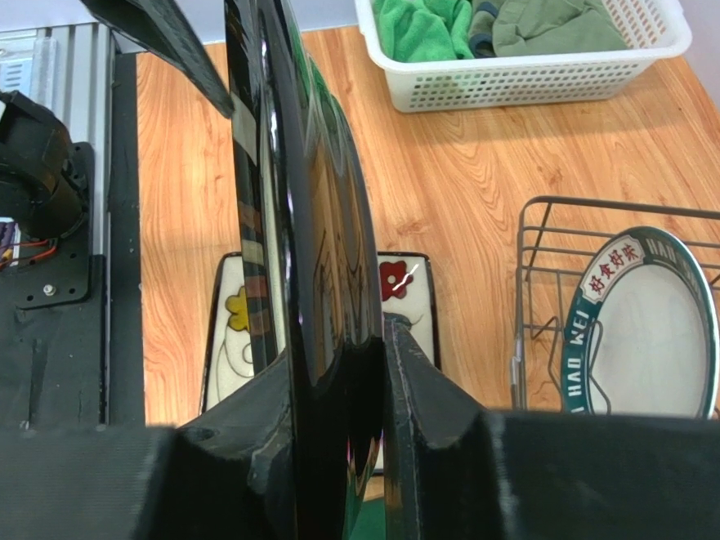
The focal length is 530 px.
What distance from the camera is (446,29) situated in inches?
24.69

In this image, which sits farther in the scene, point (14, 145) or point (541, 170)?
point (541, 170)

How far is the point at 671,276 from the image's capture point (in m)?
0.374

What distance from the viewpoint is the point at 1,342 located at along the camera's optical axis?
0.494 m

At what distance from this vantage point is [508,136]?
2.064 feet

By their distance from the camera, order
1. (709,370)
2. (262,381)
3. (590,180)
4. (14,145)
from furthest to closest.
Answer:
1. (590,180)
2. (14,145)
3. (709,370)
4. (262,381)

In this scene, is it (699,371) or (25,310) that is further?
(25,310)

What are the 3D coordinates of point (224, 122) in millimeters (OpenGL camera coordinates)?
(-162, 176, -628)

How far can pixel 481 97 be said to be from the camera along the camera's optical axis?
614 mm

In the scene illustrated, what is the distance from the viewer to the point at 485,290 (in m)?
0.538

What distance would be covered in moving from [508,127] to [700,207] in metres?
0.231

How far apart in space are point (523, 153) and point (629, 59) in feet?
0.461

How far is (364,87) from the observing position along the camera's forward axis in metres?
0.659

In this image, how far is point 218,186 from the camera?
1.922ft

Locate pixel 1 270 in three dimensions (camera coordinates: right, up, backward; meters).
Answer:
(-0.364, 0.000, -0.524)

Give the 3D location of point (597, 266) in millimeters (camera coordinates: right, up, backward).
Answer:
(206, 3, -460)

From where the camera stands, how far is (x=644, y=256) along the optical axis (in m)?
0.401

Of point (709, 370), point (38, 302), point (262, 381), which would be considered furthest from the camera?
point (38, 302)

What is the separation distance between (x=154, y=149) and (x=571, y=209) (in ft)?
1.570

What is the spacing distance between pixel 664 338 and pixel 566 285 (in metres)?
0.159

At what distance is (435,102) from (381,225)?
168mm

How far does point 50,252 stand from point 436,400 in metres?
0.549

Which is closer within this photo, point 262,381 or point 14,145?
point 262,381
